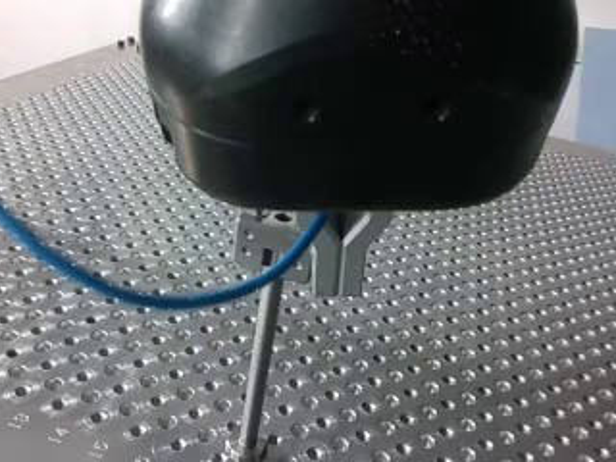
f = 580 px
In this photo, of the clip at 264,247 and pixel 568,430, the more distant one is pixel 568,430.
From pixel 282,366 to pixel 216,228 it is 15.1 cm.
From where the picture was taken, the post at 260,366 is about 23.9 cm away.
